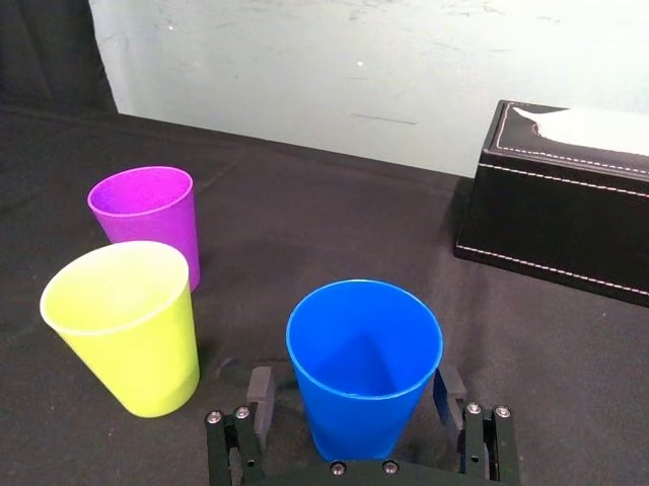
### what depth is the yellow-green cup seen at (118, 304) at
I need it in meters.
0.21 meters

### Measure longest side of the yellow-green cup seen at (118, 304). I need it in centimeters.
9 centimeters

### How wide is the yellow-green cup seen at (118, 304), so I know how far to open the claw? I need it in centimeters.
6 centimeters

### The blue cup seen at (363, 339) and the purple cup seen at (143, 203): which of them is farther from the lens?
the purple cup

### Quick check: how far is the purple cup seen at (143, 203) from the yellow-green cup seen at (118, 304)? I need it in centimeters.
10 centimeters

